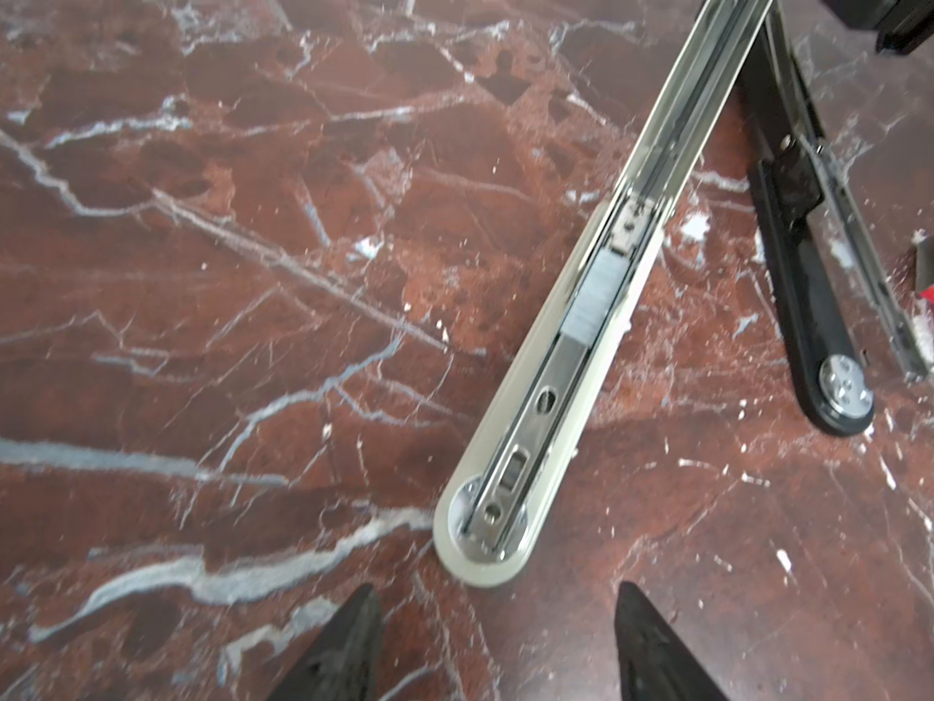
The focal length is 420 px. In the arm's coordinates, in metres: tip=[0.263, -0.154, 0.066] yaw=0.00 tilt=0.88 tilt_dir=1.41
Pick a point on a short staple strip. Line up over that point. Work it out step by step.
Short staple strip: at (595, 296)
Going straight down, the gripper lands at: (462, 592)
Offset right in the picture: about 0.046 m
Offset up in the picture: about 0.098 m
Picture right, in the arm's axes = (cos(yaw), sin(yaw)) = (cos(0.00), sin(0.00)) = (1.000, 0.000)
Picture up, in the arm's axes = (-sin(yaw), cos(yaw)) = (0.000, 1.000)
Move = offset right * picture right + offset up * picture up = 0.046 * (1.000, 0.000) + 0.098 * (0.000, 1.000) = (0.046, 0.098) m
New position = tip + move = (0.263, -0.154) + (0.046, 0.098) = (0.309, -0.056) m
Length of the move = sqrt(0.046^2 + 0.098^2) = 0.108 m
Lined up to begin with (within 0.02 m)? 0.108 >= 0.02, so no
